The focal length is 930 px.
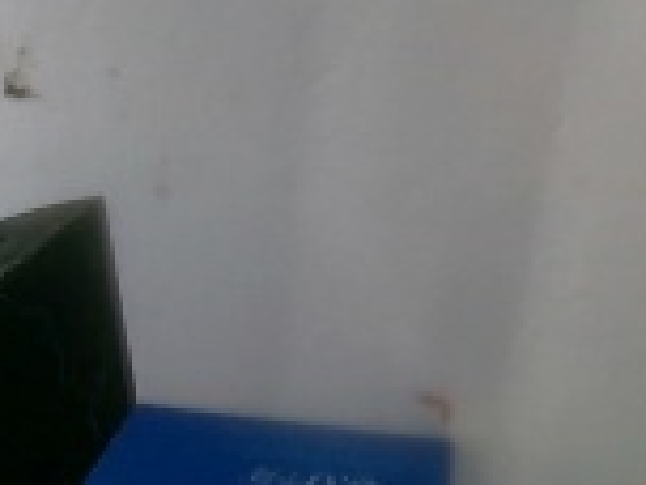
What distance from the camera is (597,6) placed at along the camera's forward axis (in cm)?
21.3

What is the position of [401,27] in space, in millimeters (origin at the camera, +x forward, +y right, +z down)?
(223, 20, -52)

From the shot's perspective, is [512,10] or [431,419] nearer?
[512,10]

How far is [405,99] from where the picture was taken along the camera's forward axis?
0.752 feet

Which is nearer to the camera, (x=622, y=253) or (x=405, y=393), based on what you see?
(x=622, y=253)

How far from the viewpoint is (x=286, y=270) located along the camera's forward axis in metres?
0.251

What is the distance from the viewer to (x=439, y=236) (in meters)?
0.240

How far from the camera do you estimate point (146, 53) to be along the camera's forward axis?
23.7 centimetres

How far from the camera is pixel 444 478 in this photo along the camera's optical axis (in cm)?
24.5

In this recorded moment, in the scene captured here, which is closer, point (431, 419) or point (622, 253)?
point (622, 253)

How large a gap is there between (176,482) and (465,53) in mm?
128

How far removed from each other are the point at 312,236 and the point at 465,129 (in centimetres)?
4.9

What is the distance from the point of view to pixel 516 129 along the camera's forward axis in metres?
0.227

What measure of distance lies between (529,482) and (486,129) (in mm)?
105

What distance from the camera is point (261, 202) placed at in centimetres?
24.5

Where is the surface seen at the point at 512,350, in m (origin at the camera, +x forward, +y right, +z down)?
(0.249, 0.052, 0.030)

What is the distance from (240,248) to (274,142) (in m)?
0.031

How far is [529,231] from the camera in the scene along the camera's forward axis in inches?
9.29

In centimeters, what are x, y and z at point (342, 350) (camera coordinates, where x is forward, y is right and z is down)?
(25.7, 0.6, 2.9)

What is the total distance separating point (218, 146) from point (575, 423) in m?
0.123

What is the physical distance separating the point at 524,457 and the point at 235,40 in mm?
139
